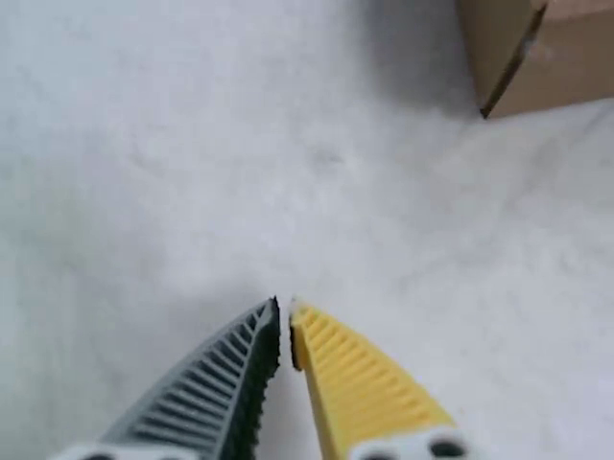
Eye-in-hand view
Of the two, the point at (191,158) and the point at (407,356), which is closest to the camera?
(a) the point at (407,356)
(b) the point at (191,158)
(a) the point at (407,356)
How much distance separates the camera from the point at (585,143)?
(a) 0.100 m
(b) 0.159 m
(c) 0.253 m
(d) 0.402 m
(b) 0.159 m
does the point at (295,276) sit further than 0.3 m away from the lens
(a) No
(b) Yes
(a) No
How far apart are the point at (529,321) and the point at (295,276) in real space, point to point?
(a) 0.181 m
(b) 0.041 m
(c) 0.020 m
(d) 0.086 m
(d) 0.086 m
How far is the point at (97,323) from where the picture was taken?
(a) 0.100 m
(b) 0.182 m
(b) 0.182 m
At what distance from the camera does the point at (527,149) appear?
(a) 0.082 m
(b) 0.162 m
(b) 0.162 m
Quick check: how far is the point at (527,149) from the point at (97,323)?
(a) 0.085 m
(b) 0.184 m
(b) 0.184 m
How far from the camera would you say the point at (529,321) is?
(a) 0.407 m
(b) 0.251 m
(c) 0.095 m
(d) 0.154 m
(d) 0.154 m
